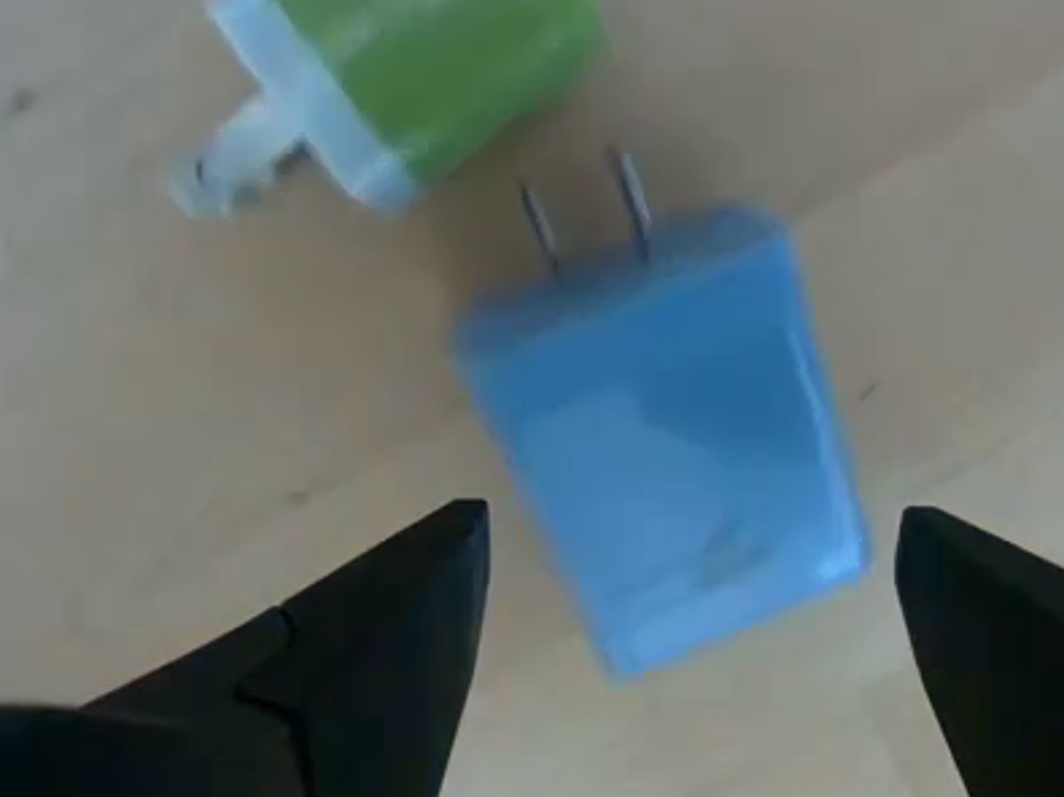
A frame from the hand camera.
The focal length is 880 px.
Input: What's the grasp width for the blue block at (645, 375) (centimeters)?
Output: Approx. 4.2 centimeters
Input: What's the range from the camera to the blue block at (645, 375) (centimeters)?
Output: Approx. 11.0 centimeters
